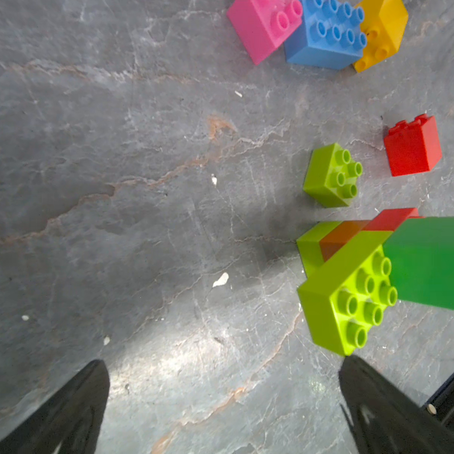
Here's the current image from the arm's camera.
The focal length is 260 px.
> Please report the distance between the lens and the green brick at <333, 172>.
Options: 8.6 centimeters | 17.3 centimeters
17.3 centimeters
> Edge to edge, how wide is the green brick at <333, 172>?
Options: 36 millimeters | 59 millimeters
36 millimeters
